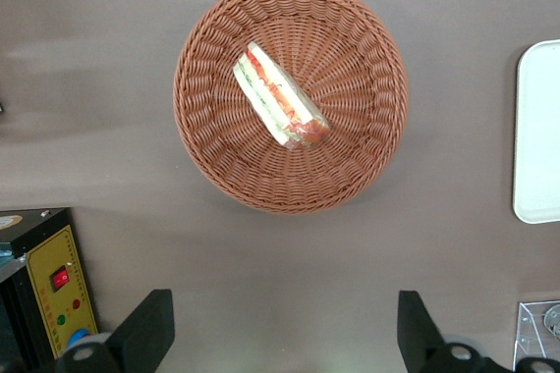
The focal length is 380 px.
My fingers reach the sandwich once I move 0.027 meters left, 0.094 meters up and 0.285 meters forward.
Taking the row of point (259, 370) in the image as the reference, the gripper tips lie above it.
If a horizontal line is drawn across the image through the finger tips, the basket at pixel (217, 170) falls above it.
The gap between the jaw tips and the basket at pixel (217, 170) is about 0.370 meters.
